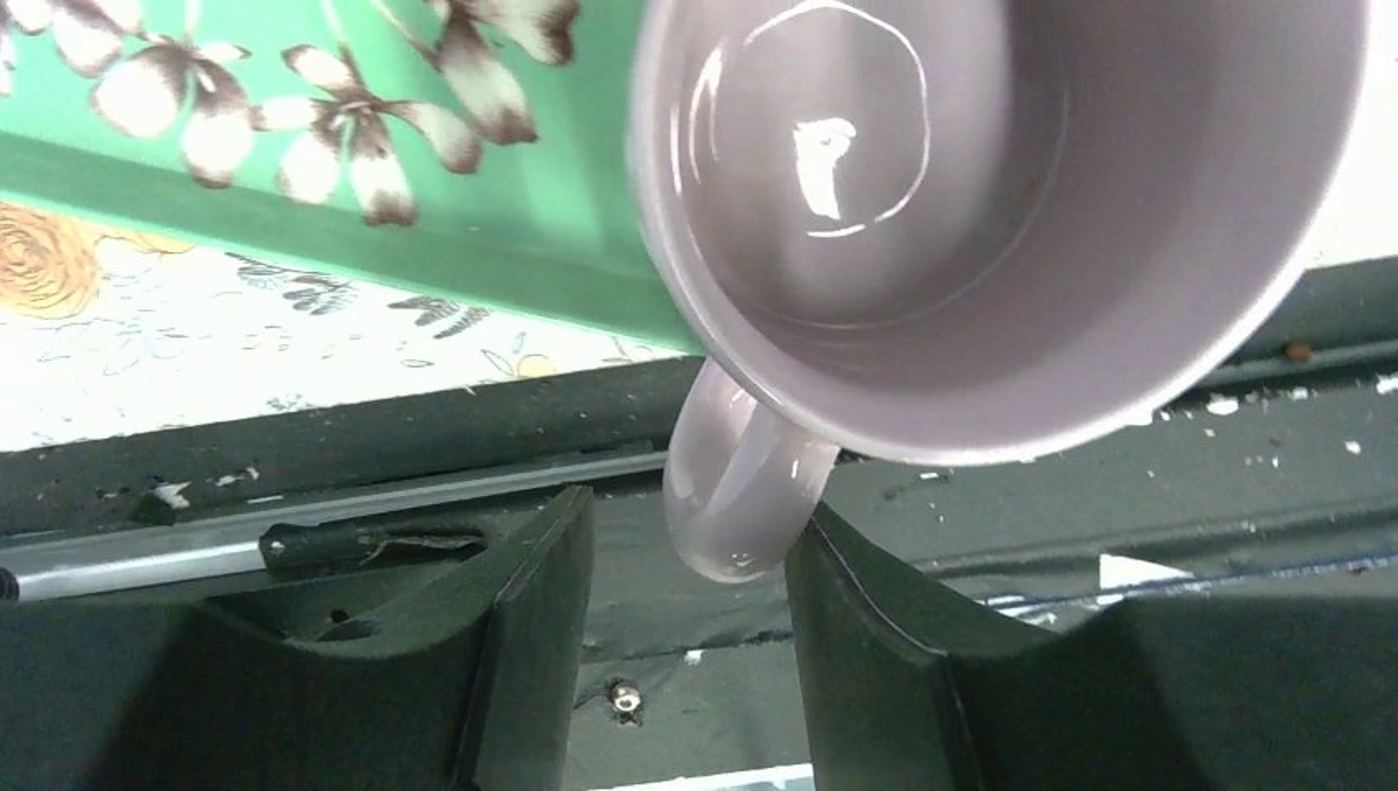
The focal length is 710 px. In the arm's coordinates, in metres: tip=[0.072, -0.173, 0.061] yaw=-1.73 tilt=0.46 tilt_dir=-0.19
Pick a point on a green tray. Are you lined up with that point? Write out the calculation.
Green tray: at (511, 238)
Spot straight below the gripper: (691, 492)
Error right in the image ≈ -0.044 m
Error up in the image ≈ 0.044 m
Image right, in the arm's axes = (cos(yaw), sin(yaw)) = (cos(-1.73), sin(-1.73)) = (-0.159, -0.987)
Image up, in the arm's axes = (-sin(yaw), cos(yaw)) = (0.987, -0.159)
Move = error right · image right + error up · image up = -0.044 · (-0.159, -0.987) + 0.044 · (0.987, -0.159) = (0.050, 0.036) m
New position = tip + move = (0.072, -0.173) + (0.050, 0.036) = (0.122, -0.137) m
Distance to move = √(0.050² + 0.036²) = 0.062 m
Lined up (within 0.02 m)? 0.062 ≥ 0.02, so no
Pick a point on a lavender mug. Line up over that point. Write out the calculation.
Lavender mug: at (978, 196)
Spot straight below the gripper: (691, 492)
Error right in the image ≈ 0.063 m
Error up in the image ≈ 0.057 m
Image right, in the arm's axes = (cos(yaw), sin(yaw)) = (cos(-1.73), sin(-1.73)) = (-0.159, -0.987)
Image up, in the arm's axes = (-sin(yaw), cos(yaw)) = (0.987, -0.159)
Move = error right · image right + error up · image up = 0.063 · (-0.159, -0.987) + 0.057 · (0.987, -0.159) = (0.046, -0.071) m
New position = tip + move = (0.072, -0.173) + (0.046, -0.071) = (0.118, -0.244) m
Distance to move = √(0.046² + (-0.071)²) = 0.085 m
Lined up already (within 0.02 m)? 0.085 ≥ 0.02, so no
